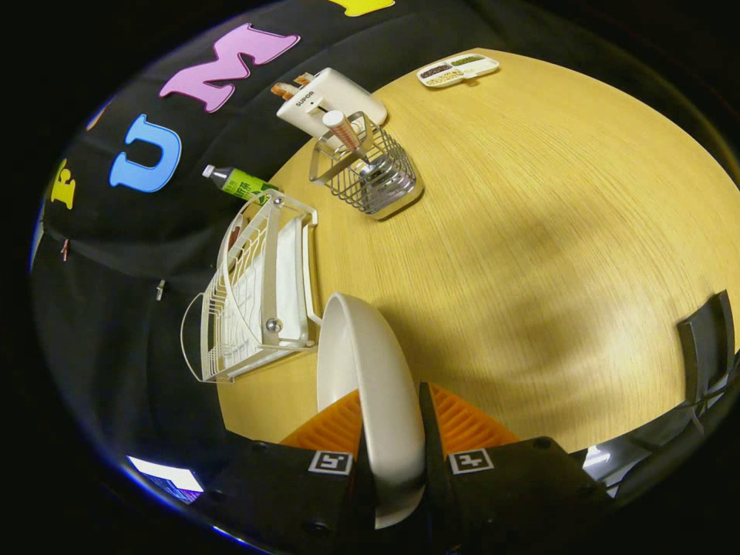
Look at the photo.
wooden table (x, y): (x=557, y=231)
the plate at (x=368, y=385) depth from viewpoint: 9.5 cm
